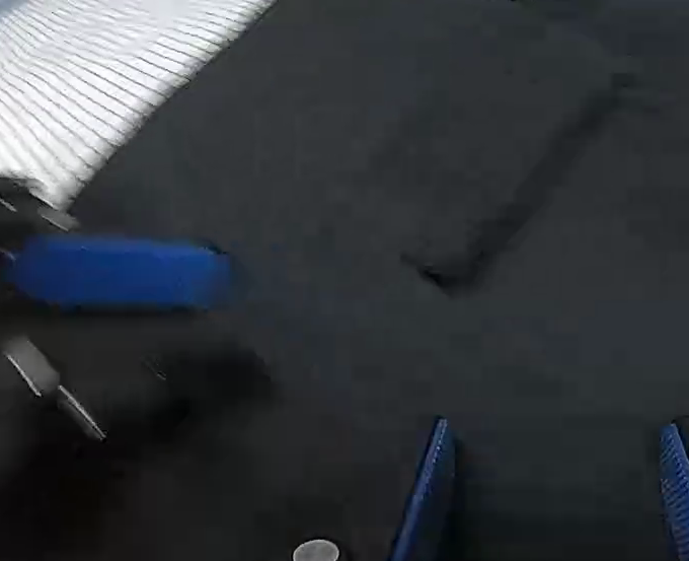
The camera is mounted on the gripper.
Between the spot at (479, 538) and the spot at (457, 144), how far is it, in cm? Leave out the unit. 11.2
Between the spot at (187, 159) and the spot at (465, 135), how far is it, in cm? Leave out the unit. 10.3
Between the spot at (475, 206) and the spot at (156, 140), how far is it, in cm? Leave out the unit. 13.9
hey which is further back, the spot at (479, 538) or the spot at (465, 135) spot at (465, 135)
